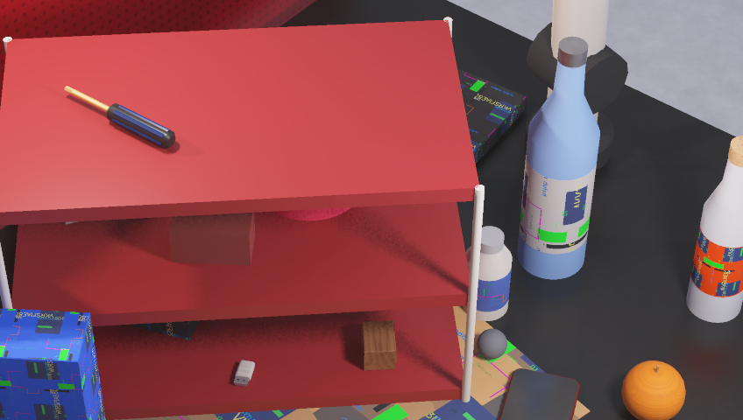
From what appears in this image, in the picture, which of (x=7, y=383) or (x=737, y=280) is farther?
(x=737, y=280)

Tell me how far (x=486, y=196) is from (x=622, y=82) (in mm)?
205

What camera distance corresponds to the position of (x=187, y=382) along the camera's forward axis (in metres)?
1.86

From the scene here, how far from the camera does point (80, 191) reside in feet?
5.42

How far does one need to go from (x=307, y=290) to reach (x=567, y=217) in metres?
0.33

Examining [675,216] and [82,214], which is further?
[675,216]

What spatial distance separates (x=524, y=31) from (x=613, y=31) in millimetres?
193

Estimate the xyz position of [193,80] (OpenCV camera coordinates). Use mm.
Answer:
(-177, -129, 1771)

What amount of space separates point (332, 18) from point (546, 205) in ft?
1.78

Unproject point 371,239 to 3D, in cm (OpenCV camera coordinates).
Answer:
(0.0, 3.0, 181.1)

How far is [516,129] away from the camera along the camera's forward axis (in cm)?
218.2

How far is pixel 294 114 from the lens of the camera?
173.4 cm

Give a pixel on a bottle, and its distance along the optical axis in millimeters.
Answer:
(559, 172), 1885 millimeters

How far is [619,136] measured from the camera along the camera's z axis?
7.133ft

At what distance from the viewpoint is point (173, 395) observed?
1844mm

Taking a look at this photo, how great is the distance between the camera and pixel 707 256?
1893 mm

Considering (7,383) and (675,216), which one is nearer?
(7,383)

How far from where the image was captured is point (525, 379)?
1.88 meters

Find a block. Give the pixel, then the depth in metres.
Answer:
(213,239), 1.760 metres
